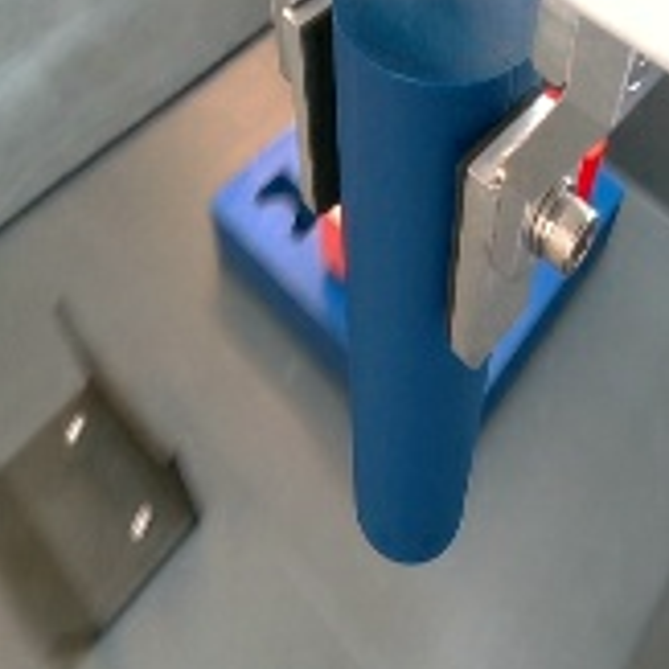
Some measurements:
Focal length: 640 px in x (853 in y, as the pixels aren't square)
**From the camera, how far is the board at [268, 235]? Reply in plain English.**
I'd estimate 47.2 cm.

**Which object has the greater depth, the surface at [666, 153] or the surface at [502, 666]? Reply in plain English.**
The surface at [666, 153].

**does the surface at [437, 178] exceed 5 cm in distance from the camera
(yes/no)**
Yes

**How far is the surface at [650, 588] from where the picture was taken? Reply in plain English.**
Estimated at 39.9 cm.

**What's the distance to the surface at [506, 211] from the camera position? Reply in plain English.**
Depth: 10.8 cm.

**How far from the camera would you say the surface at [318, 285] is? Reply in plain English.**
Estimated at 45.2 cm.

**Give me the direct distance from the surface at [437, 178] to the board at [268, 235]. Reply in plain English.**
About 35.8 cm apart.

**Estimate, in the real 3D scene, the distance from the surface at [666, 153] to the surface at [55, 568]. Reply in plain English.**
It's about 51.8 cm.

